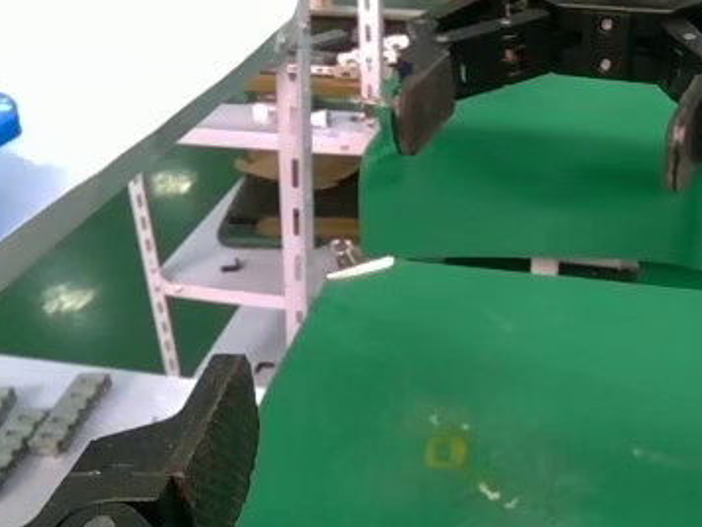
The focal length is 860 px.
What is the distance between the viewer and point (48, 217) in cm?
41.9

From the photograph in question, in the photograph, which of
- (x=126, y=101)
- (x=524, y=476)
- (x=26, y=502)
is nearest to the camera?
(x=126, y=101)

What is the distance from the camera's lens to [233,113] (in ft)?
5.472

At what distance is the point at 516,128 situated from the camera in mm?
1343

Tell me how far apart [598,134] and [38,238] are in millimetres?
1065

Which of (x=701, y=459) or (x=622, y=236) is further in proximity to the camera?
(x=622, y=236)

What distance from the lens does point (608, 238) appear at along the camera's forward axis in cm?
139.4

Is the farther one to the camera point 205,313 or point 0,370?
point 205,313

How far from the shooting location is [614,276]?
153.5 cm

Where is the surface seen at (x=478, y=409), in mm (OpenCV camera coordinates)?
(108, 123, 704)

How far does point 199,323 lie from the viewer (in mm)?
2347

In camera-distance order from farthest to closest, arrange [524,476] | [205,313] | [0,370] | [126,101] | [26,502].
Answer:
[205,313] → [0,370] → [26,502] → [524,476] → [126,101]

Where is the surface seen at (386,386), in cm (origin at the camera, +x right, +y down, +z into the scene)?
(3.2, 10.7, 73.8)

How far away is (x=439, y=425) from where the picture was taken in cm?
69.0

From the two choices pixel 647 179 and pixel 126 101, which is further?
pixel 647 179

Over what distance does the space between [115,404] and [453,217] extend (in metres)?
0.703

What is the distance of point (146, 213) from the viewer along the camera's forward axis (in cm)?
174.4

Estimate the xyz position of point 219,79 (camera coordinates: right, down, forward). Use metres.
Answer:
(-0.082, -0.118, 0.580)

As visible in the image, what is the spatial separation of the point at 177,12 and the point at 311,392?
0.316 m

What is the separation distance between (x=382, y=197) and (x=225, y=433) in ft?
4.302

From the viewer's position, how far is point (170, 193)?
9.767ft

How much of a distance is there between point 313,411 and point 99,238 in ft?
7.253

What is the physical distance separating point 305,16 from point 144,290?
1904mm
